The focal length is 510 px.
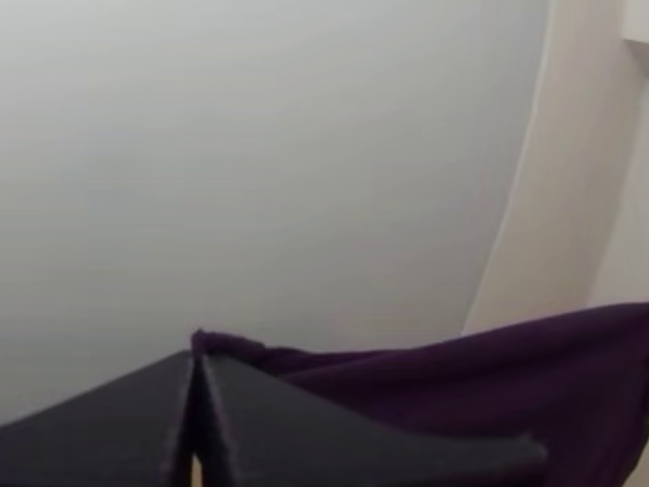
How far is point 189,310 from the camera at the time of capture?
2.672 feet

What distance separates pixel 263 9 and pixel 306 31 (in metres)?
0.086

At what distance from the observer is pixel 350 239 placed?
976 mm

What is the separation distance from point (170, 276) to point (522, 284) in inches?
40.53

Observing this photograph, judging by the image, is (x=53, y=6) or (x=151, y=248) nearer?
(x=53, y=6)

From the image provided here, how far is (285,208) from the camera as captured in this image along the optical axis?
863mm

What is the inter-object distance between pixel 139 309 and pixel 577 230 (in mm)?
1332

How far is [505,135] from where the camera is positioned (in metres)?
1.176

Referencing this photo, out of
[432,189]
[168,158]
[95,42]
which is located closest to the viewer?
[95,42]

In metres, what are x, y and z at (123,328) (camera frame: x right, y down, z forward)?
(-0.314, 0.137, 0.752)

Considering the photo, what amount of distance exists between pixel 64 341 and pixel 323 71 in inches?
23.90

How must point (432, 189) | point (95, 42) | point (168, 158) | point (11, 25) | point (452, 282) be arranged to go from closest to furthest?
point (11, 25), point (95, 42), point (168, 158), point (432, 189), point (452, 282)

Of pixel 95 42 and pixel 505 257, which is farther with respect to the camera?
pixel 505 257

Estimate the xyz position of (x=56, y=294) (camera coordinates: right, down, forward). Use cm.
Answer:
(-38.7, 7.8, 66.8)

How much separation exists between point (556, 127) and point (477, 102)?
0.333 metres

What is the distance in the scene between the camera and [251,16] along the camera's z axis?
711 millimetres

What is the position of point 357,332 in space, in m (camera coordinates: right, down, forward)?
(0.074, 0.188, 1.075)

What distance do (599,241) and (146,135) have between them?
146.5 centimetres

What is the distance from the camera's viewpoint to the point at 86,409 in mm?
58

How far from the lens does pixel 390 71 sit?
0.903m

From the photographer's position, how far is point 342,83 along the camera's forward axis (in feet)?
2.786

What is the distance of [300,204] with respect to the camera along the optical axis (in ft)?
2.881

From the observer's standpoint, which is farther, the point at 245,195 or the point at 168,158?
the point at 245,195
